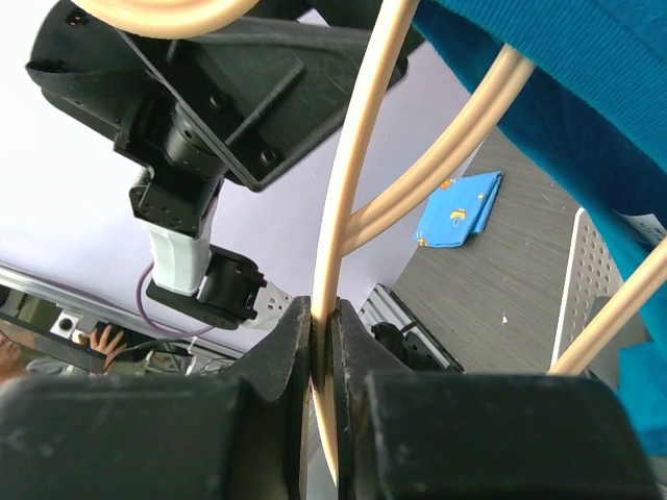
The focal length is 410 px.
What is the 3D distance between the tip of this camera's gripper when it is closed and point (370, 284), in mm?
845

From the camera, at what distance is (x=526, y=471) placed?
0.03 metres

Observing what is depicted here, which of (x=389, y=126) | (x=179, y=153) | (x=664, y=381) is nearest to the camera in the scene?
(x=179, y=153)

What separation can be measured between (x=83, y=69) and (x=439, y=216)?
2.417ft

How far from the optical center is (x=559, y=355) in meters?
0.43

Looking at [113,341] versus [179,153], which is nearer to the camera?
[179,153]

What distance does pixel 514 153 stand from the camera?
762 mm

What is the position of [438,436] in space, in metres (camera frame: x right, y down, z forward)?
(0.008, 0.014, 0.031)

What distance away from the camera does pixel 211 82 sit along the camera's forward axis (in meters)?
0.16

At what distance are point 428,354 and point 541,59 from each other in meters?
0.68

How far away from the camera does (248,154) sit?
0.556 feet

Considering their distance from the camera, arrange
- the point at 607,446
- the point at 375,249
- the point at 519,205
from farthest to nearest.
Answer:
the point at 375,249 > the point at 519,205 > the point at 607,446

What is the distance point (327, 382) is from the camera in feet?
0.40

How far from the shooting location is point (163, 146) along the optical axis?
28.0cm

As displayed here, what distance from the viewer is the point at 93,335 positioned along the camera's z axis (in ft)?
2.56

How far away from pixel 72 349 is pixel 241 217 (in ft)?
1.27

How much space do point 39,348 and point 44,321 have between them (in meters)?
0.11

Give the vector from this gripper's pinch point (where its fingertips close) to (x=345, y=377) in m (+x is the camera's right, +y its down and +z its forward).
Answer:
(0.005, 0.004, -0.075)

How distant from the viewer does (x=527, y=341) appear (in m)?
0.57

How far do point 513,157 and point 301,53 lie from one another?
0.73m

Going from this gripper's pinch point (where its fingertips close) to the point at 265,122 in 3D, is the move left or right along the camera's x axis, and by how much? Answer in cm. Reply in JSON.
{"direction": "left", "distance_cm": 2.3}

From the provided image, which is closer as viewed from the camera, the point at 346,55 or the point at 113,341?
the point at 346,55

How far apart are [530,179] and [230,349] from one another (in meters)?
0.69

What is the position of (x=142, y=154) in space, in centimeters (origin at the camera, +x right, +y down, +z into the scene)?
(-12.6, -6.8, 27.7)

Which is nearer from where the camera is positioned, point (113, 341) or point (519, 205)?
point (519, 205)

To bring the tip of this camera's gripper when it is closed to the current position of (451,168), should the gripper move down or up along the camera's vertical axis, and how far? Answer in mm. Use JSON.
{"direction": "up", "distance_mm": 40}

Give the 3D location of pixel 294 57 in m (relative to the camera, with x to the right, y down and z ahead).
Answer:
(-0.011, -0.067, 0.139)
